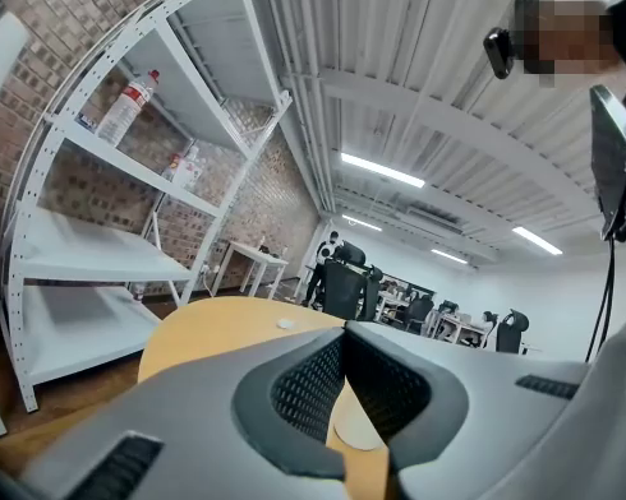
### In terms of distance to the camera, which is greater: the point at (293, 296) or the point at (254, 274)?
point at (293, 296)

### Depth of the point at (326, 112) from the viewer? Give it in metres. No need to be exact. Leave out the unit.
2.2

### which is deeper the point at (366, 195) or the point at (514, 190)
point at (366, 195)

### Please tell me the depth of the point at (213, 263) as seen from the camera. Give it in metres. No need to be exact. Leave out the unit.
2.2

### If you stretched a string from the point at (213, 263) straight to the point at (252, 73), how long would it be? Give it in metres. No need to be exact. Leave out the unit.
1.9

